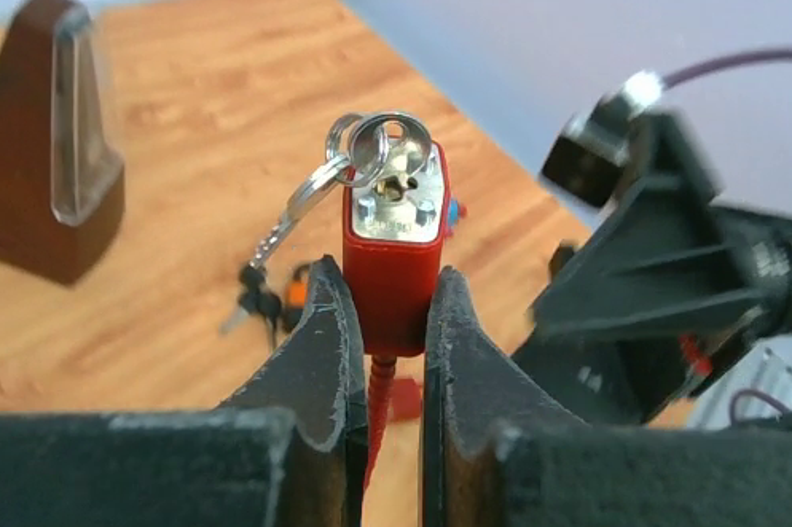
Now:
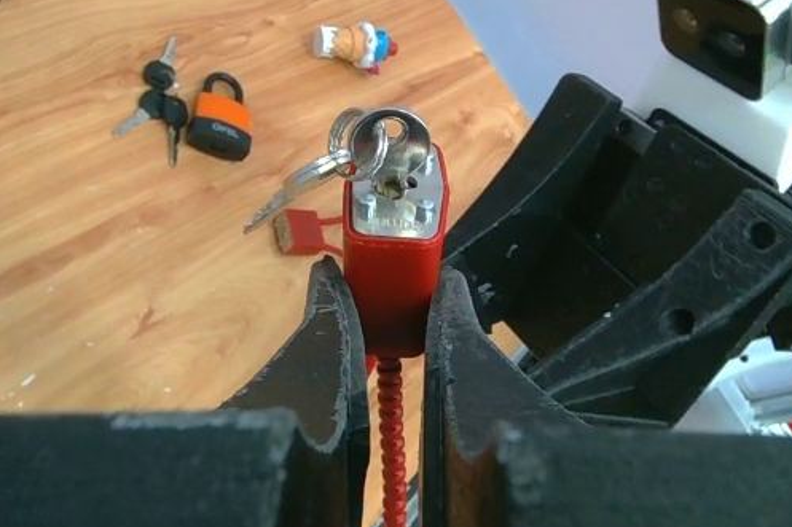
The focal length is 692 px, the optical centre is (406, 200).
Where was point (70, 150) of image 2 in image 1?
[183, 355]
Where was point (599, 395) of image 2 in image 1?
hidden
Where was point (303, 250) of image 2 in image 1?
[405, 416]
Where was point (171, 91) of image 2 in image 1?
[264, 287]
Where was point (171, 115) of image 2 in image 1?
[266, 308]
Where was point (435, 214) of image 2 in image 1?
moved
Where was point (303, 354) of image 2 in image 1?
on the gripper
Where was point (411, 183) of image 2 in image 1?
moved
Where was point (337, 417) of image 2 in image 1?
on the gripper
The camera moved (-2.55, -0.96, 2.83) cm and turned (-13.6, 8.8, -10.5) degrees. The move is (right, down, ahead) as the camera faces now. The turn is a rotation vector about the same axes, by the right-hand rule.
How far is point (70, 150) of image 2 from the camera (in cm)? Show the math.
Same point in image 1: (183, 355)
Lens distortion: small
Without the rotation = (183, 355) rotated by (13.6, -8.8, 10.5) degrees = (53, 138)
Shift in x = 53 - 70 = -17 px
Pixels from centre = 53 - 406 = -353 px
Depth = (focal length * move right - pixels from centre * move ahead) / shift = (692 * (-2.55) - (-353) * 2.83) / (-17) = (-1764.6 - (-998.99)) / (-17) = -765.61 / (-17) = 45.0 cm
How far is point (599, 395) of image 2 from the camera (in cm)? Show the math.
Same point in image 1: hidden, so can't triangulate
Estimated depth ~ 19.1 cm
